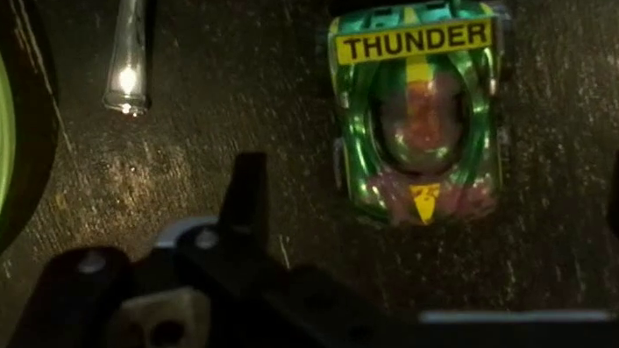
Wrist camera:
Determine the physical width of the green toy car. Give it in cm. 4.9 cm
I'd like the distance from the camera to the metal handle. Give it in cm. 24.8 cm
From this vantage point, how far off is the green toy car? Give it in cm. 19.2 cm
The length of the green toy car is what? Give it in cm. 7.2 cm
